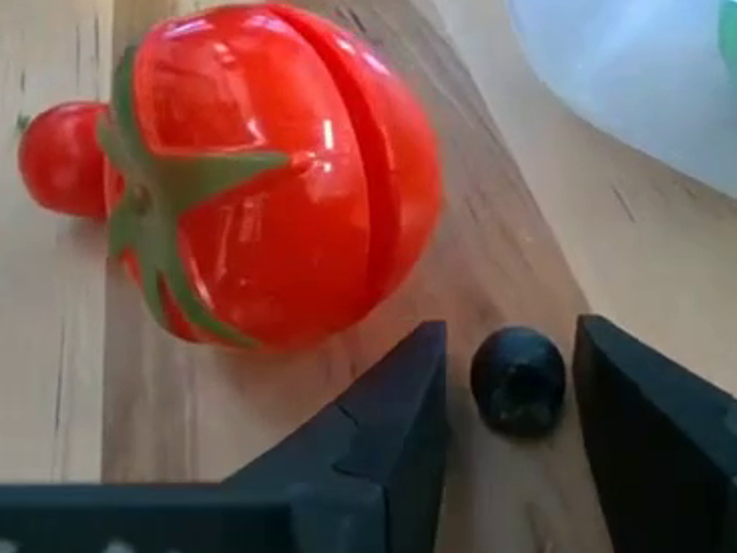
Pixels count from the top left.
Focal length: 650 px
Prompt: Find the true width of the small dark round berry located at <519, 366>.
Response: 1.5 cm

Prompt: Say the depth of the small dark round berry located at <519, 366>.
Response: 10.1 cm

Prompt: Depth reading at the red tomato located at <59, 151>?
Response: 12.7 cm

